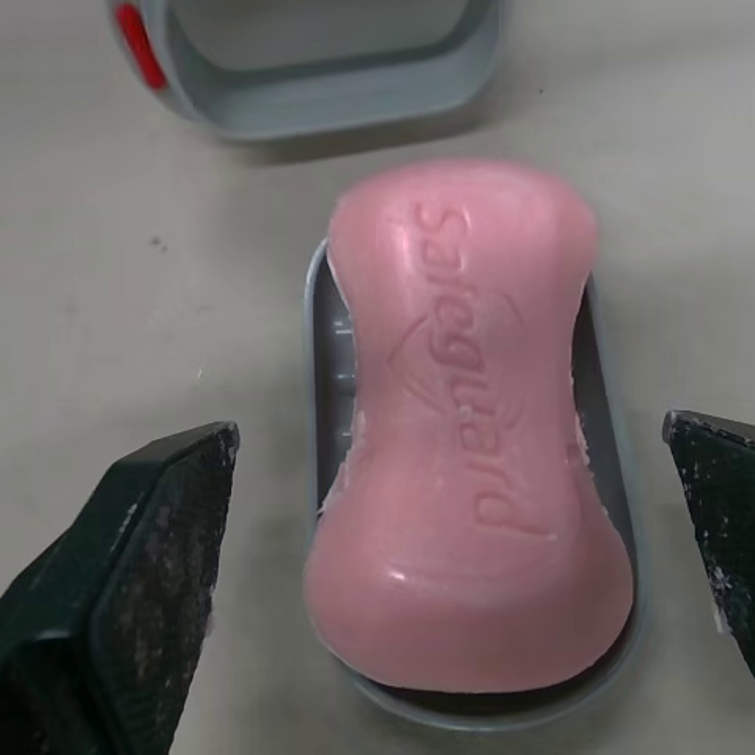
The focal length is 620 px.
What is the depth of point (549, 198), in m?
0.109
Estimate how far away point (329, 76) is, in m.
0.136
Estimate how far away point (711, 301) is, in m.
0.129
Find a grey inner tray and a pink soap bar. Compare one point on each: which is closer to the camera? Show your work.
Grey inner tray: pixel (609, 474), depth ≈ 11.2 cm
Pink soap bar: pixel (464, 474), depth ≈ 9.0 cm
Depths: 9.0 < 11.2
Closer: pink soap bar
